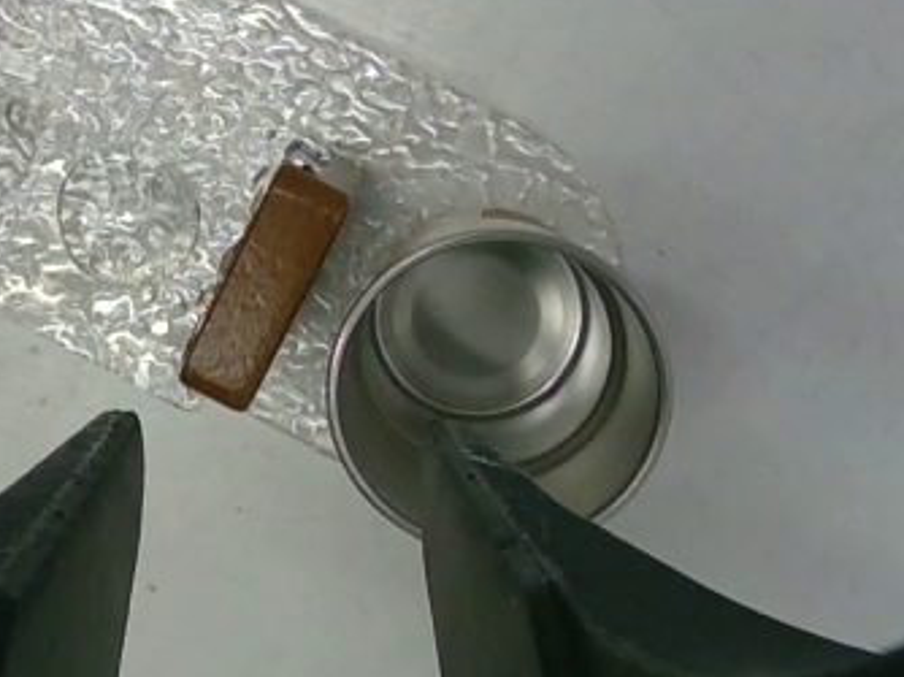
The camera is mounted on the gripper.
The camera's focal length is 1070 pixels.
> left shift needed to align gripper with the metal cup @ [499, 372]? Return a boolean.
false
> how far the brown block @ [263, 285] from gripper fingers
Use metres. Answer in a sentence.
The separation between the fingertips and the brown block @ [263, 285] measures 0.101 metres.
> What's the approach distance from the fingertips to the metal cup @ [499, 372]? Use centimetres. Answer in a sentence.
The forward distance from the fingertips along the gripper's axis to the metal cup @ [499, 372] is 11.4 centimetres.
